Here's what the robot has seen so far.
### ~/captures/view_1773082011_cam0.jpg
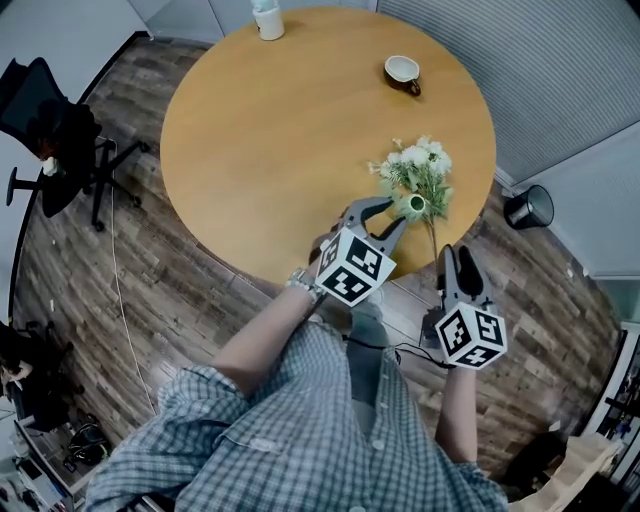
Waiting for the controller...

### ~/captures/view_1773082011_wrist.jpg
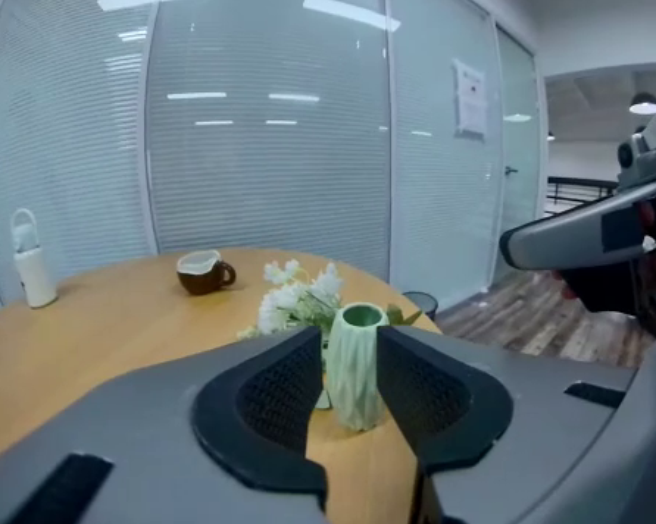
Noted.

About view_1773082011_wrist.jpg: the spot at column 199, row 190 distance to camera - 76 cm
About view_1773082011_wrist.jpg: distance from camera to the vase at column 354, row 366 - 16 cm
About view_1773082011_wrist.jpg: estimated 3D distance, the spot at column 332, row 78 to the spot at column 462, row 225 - 120 cm
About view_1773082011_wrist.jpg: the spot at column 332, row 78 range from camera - 75 cm
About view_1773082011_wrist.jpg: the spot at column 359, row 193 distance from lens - 99 cm
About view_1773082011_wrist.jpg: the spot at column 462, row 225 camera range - 132 cm
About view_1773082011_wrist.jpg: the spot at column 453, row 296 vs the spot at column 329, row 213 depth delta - 55 cm
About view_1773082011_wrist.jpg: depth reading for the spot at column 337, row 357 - 16 cm
